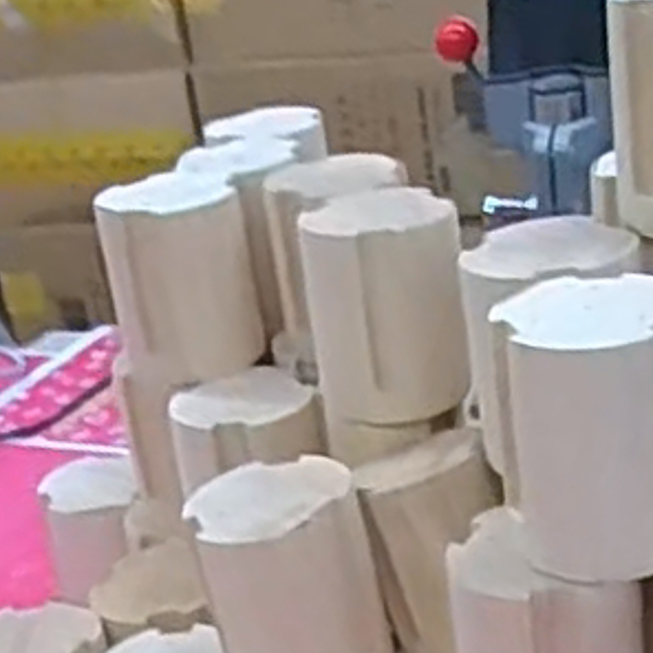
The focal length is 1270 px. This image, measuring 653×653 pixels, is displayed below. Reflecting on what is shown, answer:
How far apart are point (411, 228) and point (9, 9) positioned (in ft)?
5.393

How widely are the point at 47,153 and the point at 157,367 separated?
1519 millimetres

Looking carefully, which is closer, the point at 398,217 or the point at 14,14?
the point at 398,217

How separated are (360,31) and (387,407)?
55.04 inches

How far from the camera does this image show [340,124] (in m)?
1.987

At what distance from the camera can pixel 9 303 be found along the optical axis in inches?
90.42

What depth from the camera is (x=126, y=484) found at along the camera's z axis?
0.800m

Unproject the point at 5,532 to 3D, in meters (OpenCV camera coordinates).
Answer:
(-0.246, 0.159, 0.985)

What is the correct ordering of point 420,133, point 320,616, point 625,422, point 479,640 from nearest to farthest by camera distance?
point 625,422 → point 479,640 → point 320,616 → point 420,133

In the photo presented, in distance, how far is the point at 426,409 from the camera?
639 mm

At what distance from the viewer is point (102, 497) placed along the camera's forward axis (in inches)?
31.31

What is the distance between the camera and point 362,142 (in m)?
1.990

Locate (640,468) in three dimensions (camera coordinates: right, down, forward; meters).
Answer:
(0.118, 0.053, 0.464)

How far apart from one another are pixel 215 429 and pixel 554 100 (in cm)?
32.4

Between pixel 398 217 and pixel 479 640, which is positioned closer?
pixel 479 640

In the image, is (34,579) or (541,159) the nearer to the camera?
(541,159)

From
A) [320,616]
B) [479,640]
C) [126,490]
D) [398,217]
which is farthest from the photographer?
[126,490]

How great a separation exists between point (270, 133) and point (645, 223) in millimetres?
339

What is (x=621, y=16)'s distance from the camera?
0.533 meters

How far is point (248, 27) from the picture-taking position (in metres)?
2.021

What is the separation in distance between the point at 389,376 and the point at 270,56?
1.457m

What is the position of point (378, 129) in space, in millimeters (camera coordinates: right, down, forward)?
(81, -302, 1982)

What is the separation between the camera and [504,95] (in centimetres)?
83.0
